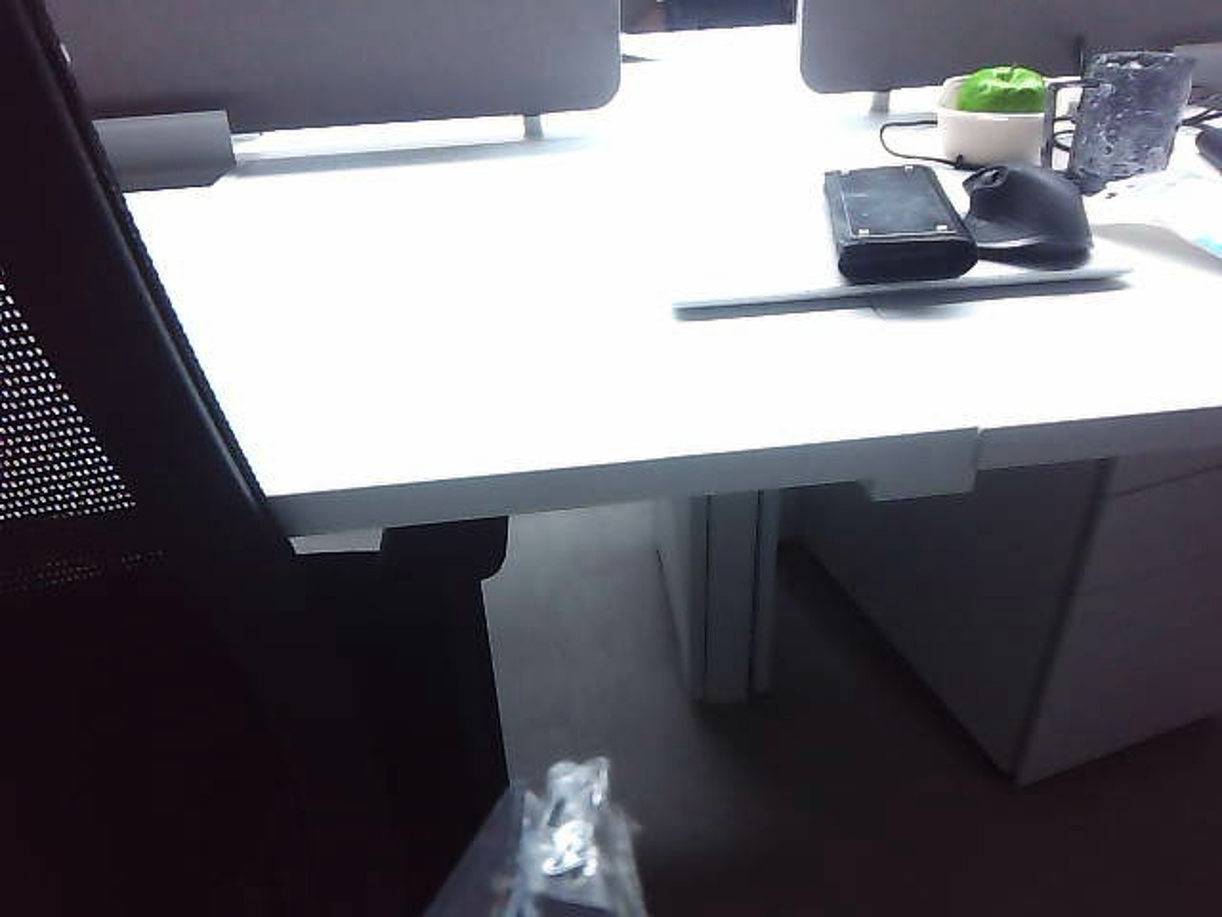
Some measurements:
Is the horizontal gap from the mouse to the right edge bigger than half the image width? no
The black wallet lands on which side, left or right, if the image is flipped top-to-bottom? right
